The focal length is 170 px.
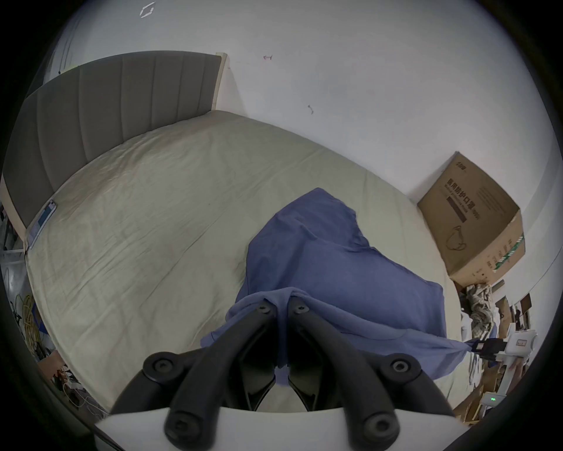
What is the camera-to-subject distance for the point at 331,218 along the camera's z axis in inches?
16.22

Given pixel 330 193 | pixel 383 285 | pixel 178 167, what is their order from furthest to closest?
pixel 330 193 → pixel 178 167 → pixel 383 285

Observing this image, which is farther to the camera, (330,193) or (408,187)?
(408,187)

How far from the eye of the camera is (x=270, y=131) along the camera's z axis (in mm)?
756

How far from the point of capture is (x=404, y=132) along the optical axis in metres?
0.666

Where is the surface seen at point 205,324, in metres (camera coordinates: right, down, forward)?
(-0.105, 0.135, 0.187)

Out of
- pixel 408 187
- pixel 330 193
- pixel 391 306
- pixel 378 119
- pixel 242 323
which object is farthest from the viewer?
pixel 408 187

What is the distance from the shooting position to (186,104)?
58.8 centimetres

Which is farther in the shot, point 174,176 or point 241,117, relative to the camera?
point 241,117

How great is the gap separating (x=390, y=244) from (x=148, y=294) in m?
0.598

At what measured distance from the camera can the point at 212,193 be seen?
1.141 feet

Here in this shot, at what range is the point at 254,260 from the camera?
0.896ft

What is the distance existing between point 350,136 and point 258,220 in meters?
0.801

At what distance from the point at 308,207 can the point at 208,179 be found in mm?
261

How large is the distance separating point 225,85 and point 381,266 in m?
1.197

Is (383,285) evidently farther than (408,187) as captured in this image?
No

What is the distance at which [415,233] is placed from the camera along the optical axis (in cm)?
57.9

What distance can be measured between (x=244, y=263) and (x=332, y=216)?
0.261 m

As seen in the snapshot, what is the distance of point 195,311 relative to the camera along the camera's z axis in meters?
0.194

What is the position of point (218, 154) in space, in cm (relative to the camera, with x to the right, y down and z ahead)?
(-19.9, -22.5, 46.8)

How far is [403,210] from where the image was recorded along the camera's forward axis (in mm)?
677

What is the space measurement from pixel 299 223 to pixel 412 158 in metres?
0.930

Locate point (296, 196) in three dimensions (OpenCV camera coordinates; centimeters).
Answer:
(3.9, -8.0, 43.8)
